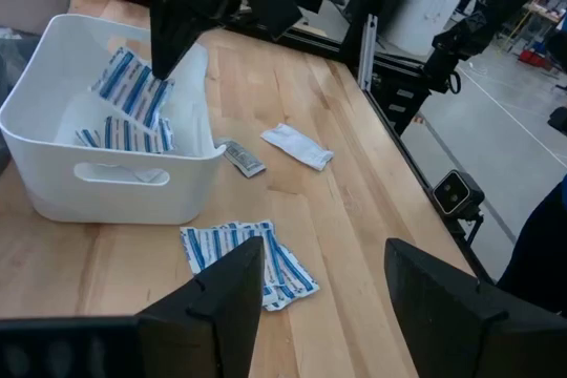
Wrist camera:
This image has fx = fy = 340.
the tray at (51, 173) forward separation from the gripper tips along the gripper's pointing direction	10.8 cm.
the tray at (51, 173) left/right of gripper	Left.
